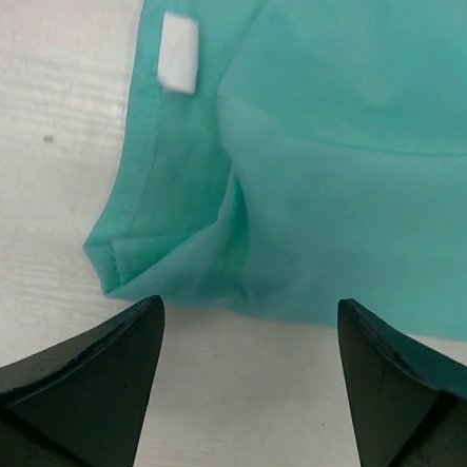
Relative to the gripper, is the white label at <177, 62> on the right or the left in this photo?
Left

Down or up: in the picture, where is the teal cloth at <395, 155> compared with the white label at <177, 62>?
Down

gripper left or right of the teal cloth at <395, 155>?
Left

